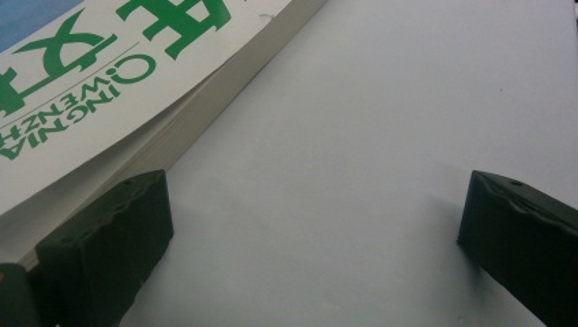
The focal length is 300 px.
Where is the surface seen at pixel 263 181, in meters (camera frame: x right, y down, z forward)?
(-0.009, 0.006, 0.108)

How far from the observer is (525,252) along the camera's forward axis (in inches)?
2.64

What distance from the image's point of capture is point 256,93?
125 mm

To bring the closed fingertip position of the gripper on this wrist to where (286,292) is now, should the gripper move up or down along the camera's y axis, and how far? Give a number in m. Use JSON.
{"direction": "down", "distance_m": 0.031}

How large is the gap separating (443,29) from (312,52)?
0.213 feet

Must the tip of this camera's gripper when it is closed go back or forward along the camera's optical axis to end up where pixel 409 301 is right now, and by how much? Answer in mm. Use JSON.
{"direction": "back", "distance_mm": 24}

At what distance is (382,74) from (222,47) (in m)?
0.067

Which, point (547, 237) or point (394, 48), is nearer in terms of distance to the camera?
point (547, 237)

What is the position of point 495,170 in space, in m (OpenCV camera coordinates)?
(0.076, 0.003, 0.108)

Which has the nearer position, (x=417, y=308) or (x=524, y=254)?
(x=524, y=254)

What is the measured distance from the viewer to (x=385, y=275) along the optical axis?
9.3 centimetres

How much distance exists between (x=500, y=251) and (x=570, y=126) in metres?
0.080

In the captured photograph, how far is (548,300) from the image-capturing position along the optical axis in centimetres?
6.4

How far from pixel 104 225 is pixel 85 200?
3.5cm

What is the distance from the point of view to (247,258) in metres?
0.096

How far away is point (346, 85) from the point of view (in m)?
0.124

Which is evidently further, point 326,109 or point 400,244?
point 326,109

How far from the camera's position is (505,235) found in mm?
71

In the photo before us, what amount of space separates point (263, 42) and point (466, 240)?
10.4 cm

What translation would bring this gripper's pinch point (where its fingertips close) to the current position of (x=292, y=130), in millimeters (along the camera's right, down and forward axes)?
(-7, -22, 5)

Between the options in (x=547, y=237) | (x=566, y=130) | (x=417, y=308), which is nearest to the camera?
(x=547, y=237)

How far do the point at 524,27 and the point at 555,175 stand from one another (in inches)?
3.03

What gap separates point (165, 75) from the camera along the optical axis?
107mm

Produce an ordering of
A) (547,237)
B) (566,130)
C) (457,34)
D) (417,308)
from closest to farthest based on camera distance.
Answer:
1. (547,237)
2. (417,308)
3. (566,130)
4. (457,34)

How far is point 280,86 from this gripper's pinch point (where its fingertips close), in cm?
4.6

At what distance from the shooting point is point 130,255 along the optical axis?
0.226ft

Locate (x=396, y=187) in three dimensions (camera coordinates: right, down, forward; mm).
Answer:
(39, 8, 105)
